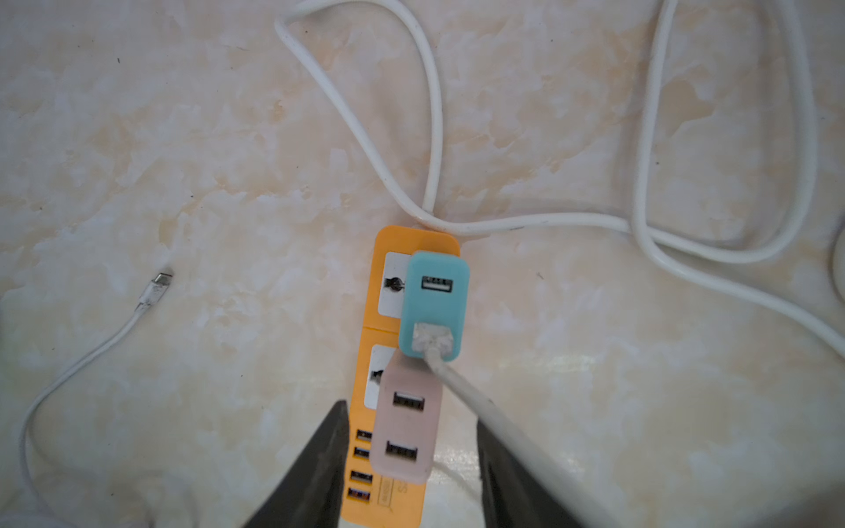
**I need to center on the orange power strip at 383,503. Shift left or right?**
Left

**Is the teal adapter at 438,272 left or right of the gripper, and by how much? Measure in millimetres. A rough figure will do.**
Right 10 mm

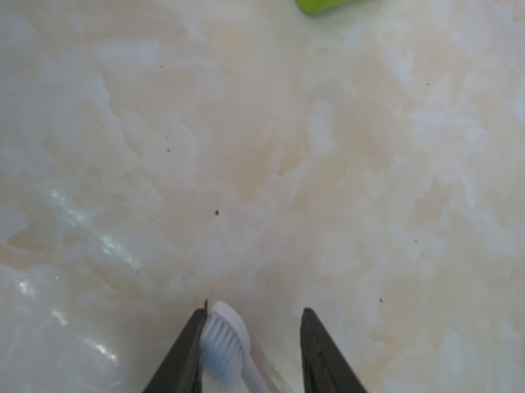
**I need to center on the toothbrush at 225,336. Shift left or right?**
Left

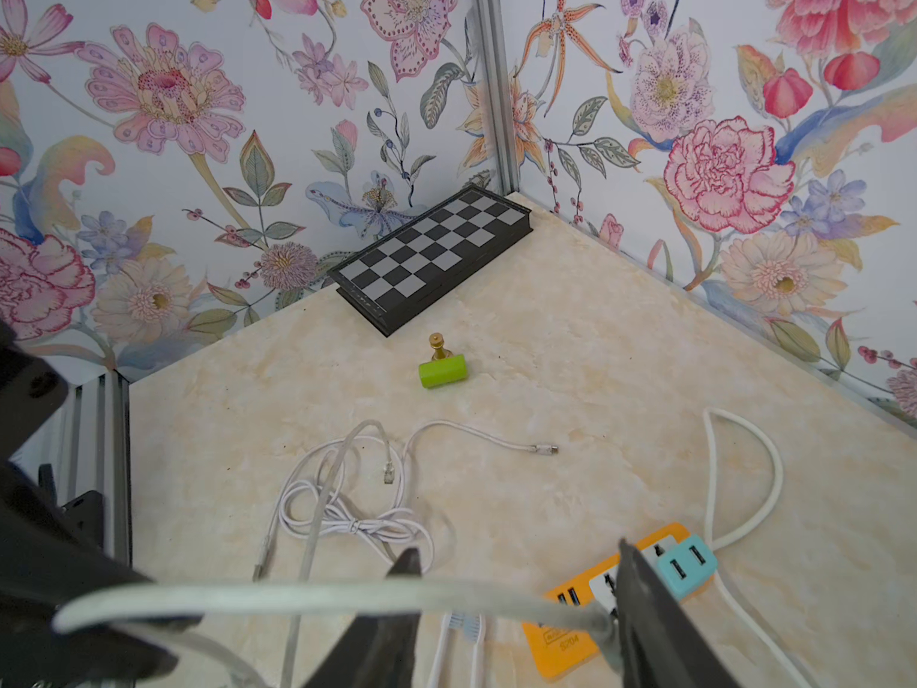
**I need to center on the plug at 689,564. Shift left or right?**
Right

